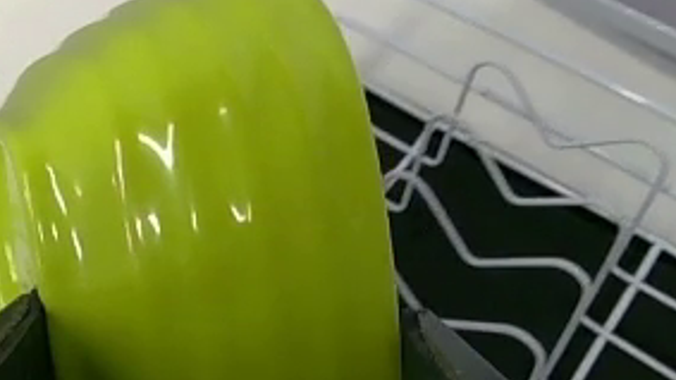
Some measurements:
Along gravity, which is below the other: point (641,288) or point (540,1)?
point (540,1)

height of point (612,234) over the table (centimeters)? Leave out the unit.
4.6

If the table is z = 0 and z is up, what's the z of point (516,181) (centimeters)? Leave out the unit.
4.7

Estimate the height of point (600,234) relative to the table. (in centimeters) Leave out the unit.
4.6

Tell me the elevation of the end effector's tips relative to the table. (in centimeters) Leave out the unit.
26.8

